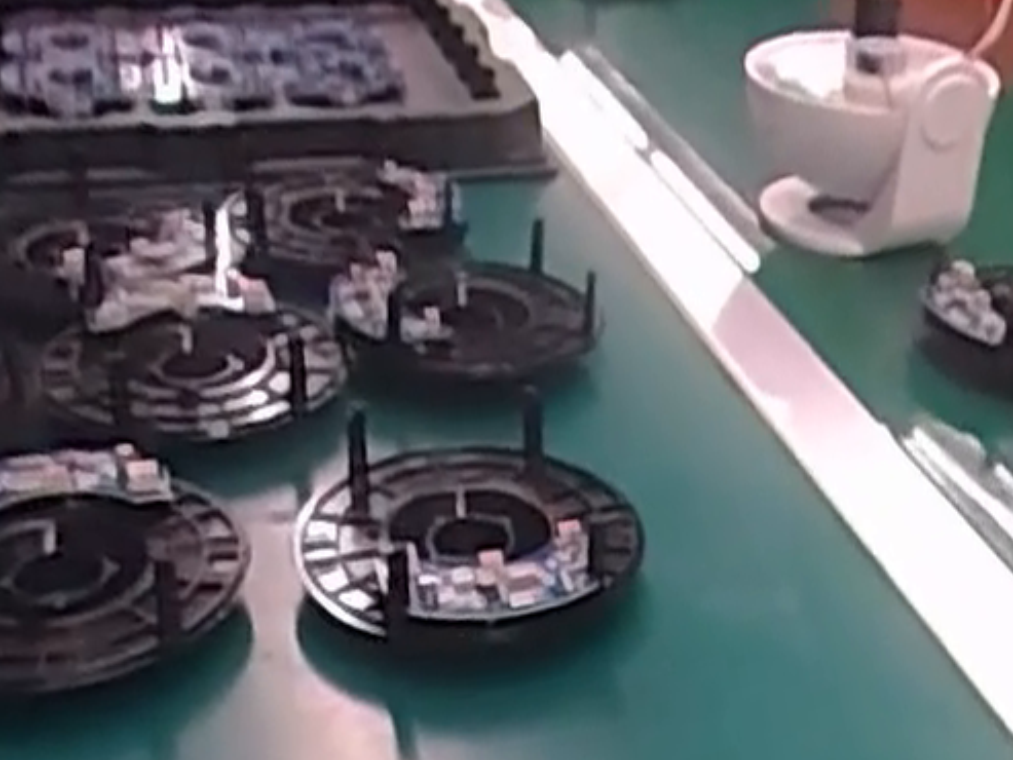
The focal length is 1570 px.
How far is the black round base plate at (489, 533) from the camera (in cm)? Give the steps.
Edge pixels: (292, 533), (643, 533)
Actual size ~ 10.7 cm
Size in pixels = 643 - 292 = 351 px
Depth = focal length * actual size / size in pixels = 1570 * 10.7 / 351 = 47.9 cm
